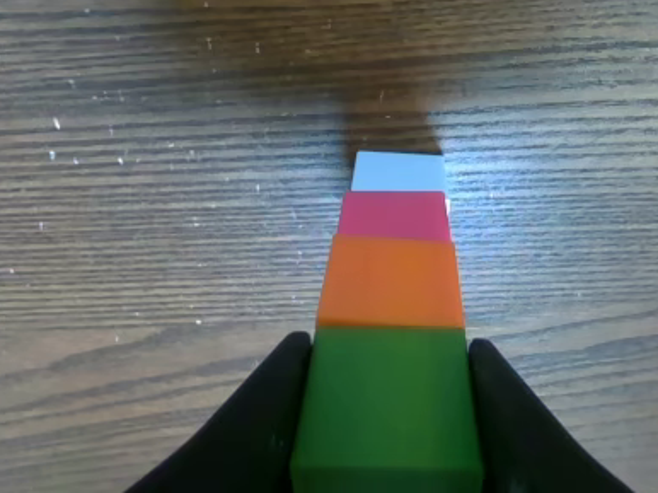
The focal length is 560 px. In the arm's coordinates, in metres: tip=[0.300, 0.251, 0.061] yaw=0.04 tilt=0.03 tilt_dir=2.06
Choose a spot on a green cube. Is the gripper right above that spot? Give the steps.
Green cube: at (387, 425)
Spot straight below the gripper: (394, 178)
Gap right in the image ~ 0.000 m
Gap up in the image ~ 0.010 m (measured in the arm's xy plane; from this camera angle, the point appears below the landing spot)
Image right, in the arm's axes = (cos(yaw), sin(yaw)) = (cos(0.04), sin(0.04)) = (0.999, 0.040)
Image up, in the arm's axes = (-sin(yaw), cos(yaw)) = (-0.040, 0.999)
Move = gap right * image right + gap up * image up = 0.000 * (0.999, 0.040) + 0.010 * (-0.040, 0.999) = (0.000, 0.010) m
Target = tip + move = (0.300, 0.251) + (0.000, 0.010) = (0.300, 0.261) m
Length of the move = sqrt(0.000**2 + 0.010**2) = 0.010 m
Lined up (within 0.02 m)? 0.010 < 0.02, so yes
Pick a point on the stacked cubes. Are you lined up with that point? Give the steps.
Stacked cubes: at (387, 289)
Spot straight below the gripper: (394, 178)
Gap right in the image ~ -0.001 m
Gap up in the image ~ 0.011 m (measured in the arm's xy plane; from this camera angle, the point appears below the landing spot)
Image right, in the arm's axes = (cos(yaw), sin(yaw)) = (cos(0.04), sin(0.04)) = (0.999, 0.040)
Image up, in the arm's axes = (-sin(yaw), cos(yaw)) = (-0.040, 0.999)
Move = gap right * image right + gap up * image up = -0.001 * (0.999, 0.040) + 0.011 * (-0.040, 0.999) = (-0.001, 0.011) m
Target = tip + move = (0.300, 0.251) + (-0.001, 0.011) = (0.299, 0.262) m
Length of the move = sqrt((-0.001)**2 + 0.011**2) = 0.011 m
Lined up (within 0.02 m)? 0.011 < 0.02, so yes
